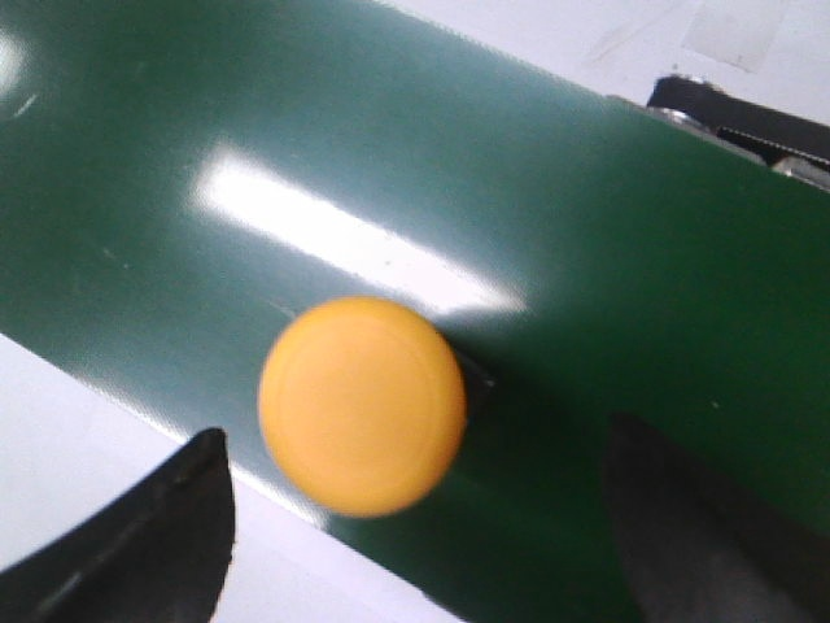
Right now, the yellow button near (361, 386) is 2.1 cm from the gripper tips.
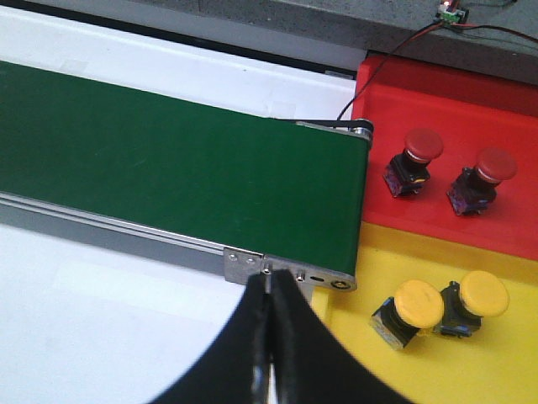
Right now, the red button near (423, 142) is 34.3 cm from the gripper tips.
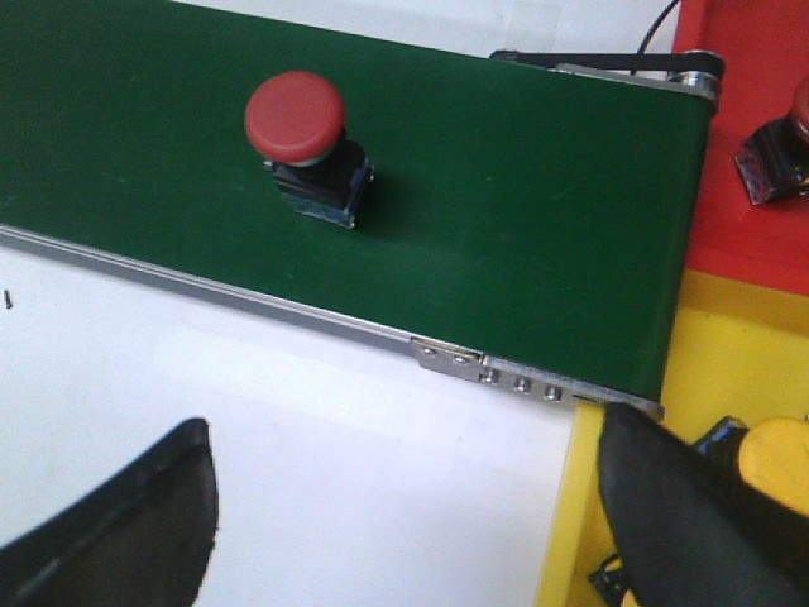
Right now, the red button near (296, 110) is 15.4 cm from the gripper tips.
